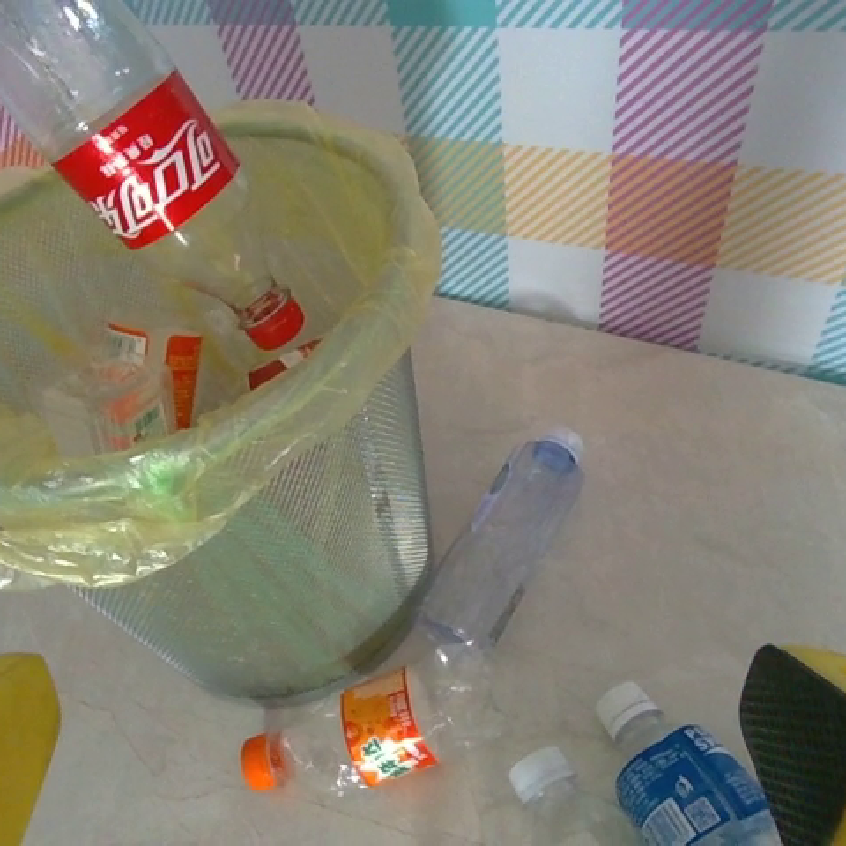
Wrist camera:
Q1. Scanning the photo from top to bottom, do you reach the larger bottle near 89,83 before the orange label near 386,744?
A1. yes

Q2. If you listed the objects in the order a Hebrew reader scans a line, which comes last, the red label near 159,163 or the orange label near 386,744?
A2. the red label

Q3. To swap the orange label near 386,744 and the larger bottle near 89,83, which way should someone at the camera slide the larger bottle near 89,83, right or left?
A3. right

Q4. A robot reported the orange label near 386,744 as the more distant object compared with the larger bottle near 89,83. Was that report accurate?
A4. yes

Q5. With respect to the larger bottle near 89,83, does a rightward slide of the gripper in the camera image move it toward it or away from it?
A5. away from it

